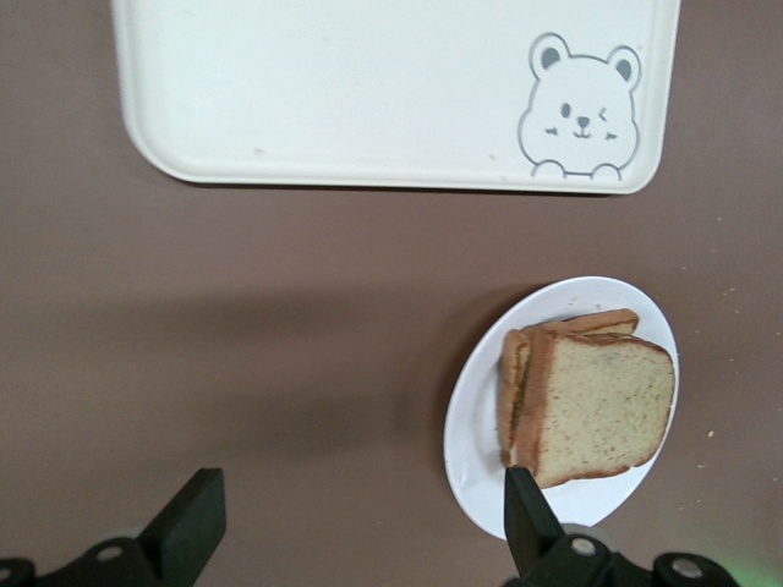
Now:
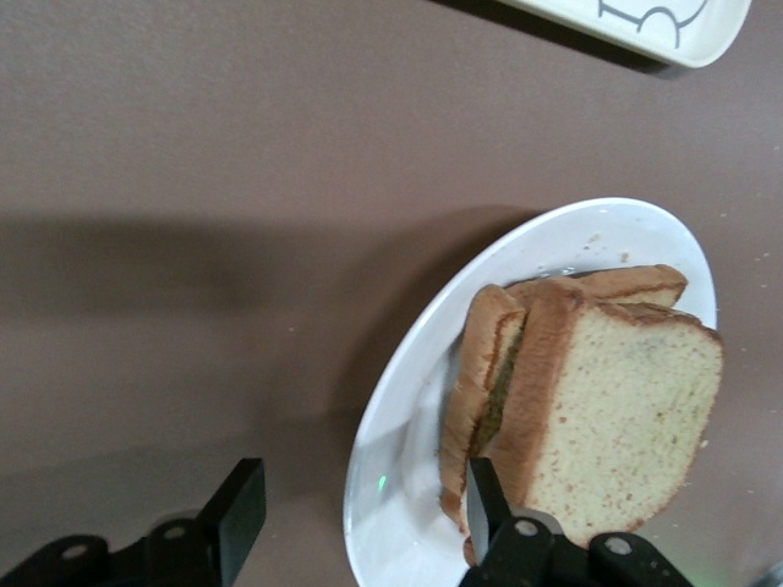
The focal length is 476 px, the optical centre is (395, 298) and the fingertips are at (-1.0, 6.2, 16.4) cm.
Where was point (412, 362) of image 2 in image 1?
[474, 373]
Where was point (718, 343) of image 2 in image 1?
[664, 353]
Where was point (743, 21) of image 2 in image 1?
[658, 163]
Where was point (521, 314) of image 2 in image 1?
[529, 344]
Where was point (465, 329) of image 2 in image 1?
[503, 353]
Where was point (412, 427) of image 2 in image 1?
[479, 409]
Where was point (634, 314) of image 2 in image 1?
[593, 340]
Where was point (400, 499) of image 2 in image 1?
[475, 451]
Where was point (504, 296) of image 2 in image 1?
[519, 335]
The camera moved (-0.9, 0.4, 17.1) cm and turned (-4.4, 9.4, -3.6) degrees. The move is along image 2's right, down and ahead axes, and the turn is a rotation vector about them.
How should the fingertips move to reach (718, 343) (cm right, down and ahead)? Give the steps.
Match in image 1: (664, 353)
Lens distortion: small
Without the rotation = (664, 353) rotated by (4.4, -9.4, 3.6) degrees = (565, 327)
Parallax in x = 565 - 718 = -153 px
Pixels from centre = 565 - 395 = 170 px
Depth = (focal length * move right - pixels from centre * move ahead) / parallax = (476 * (-0.9) - 170 * 17.1) / (-153) = (-428.4 - 2907) / (-153) = -3335.4 / (-153) = 21.8 cm
Right of the camera: about 15.0 cm
Down from the camera: about 2.1 cm
Offset = (right, down, depth) - fingertips = (15.0, 2.1, 21.8) - (-1.0, 6.2, 16.4) = (16.0, -4.1, 5.4) cm
Between the fingers? no
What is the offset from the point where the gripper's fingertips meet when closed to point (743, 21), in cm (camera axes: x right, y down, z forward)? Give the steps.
Match in image 1: (658, 163)
Lens distortion: small
Without the rotation = (658, 163) rotated by (4.4, -9.4, 3.6) degrees = (577, 148)
Parallax in x = 577 - 743 = -166 px
Pixels from centre = 577 - 395 = 182 px
Depth = (focal length * move right - pixels from centre * move ahead) / parallax = (476 * (-0.9) - 182 * 17.1) / (-166) = (-428.4 - 3112.2) / (-166) = -3540.6 / (-166) = 21.3 cm
Right of the camera: about 15.7 cm
Down from the camera: about -12.5 cm
Offset = (right, down, depth) - fingertips = (15.7, -12.5, 21.3) - (-1.0, 6.2, 16.4) = (16.7, -18.7, 4.9) cm
Between the fingers? no
